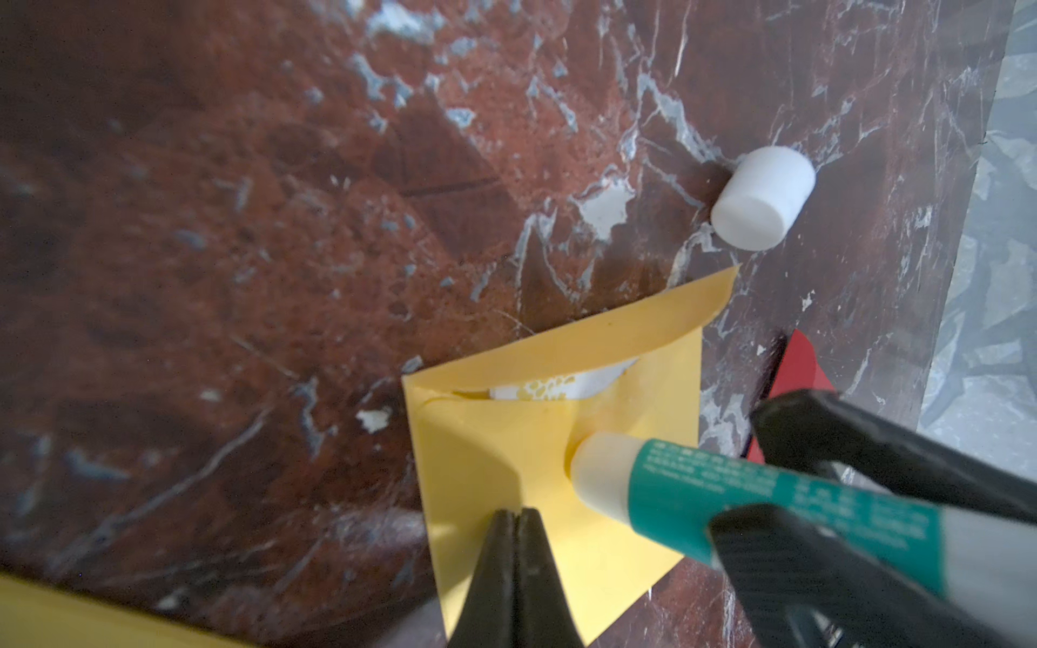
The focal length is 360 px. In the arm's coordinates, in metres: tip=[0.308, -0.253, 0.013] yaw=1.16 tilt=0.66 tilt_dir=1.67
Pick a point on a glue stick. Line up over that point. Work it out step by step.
Glue stick: at (729, 493)
Where the gripper would land: (507, 517)
Gap right in the picture ≈ 0.027 m
Gap up in the picture ≈ 0.021 m
Picture right, in the arm's axes = (cos(yaw), sin(yaw)) = (cos(1.16), sin(1.16)) = (0.399, 0.917)
Picture up, in the arm's axes = (-sin(yaw), cos(yaw)) = (-0.917, 0.399)
Move = gap right × picture right + gap up × picture up = 0.027 × (0.399, 0.917) + 0.021 × (-0.917, 0.399) = (-0.008, 0.033) m
Target = tip + move = (0.308, -0.253) + (-0.008, 0.033) = (0.300, -0.220) m
Distance to move = √((-0.008)² + 0.033²) = 0.034 m
Lined up before the move (within 0.02 m)? 0.034 ≥ 0.02, so no
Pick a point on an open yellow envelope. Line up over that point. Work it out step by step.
Open yellow envelope: at (487, 443)
Where the gripper would land: (507, 517)
Gap right in the picture ≈ -0.007 m
Gap up in the picture ≈ 0.023 m
Picture right, in the arm's axes = (cos(yaw), sin(yaw)) = (cos(1.16), sin(1.16)) = (0.399, 0.917)
Picture up, in the arm's axes = (-sin(yaw), cos(yaw)) = (-0.917, 0.399)
Move = gap right × picture right + gap up × picture up = -0.007 × (0.399, 0.917) + 0.023 × (-0.917, 0.399) = (-0.024, 0.003) m
Target = tip + move = (0.308, -0.253) + (-0.024, 0.003) = (0.284, -0.250) m
Distance to move = √((-0.024)² + 0.003²) = 0.024 m
Lined up before the move (within 0.02 m)? 0.024 ≥ 0.02, so no
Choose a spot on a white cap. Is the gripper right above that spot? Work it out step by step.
White cap: at (763, 198)
Where the gripper would land: (507, 517)
Gap right in the picture ≈ 0.081 m
Gap up in the picture ≈ 0.082 m
Picture right, in the arm's axes = (cos(yaw), sin(yaw)) = (cos(1.16), sin(1.16)) = (0.399, 0.917)
Picture up, in the arm's axes = (-sin(yaw), cos(yaw)) = (-0.917, 0.399)
Move = gap right × picture right + gap up × picture up = 0.081 × (0.399, 0.917) + 0.082 × (-0.917, 0.399) = (-0.043, 0.107) m
Target = tip + move = (0.308, -0.253) + (-0.043, 0.107) = (0.265, -0.146) m
Distance to move = √((-0.043)² + 0.107²) = 0.115 m
Lined up (within 0.02 m)? 0.115 ≥ 0.02, so no
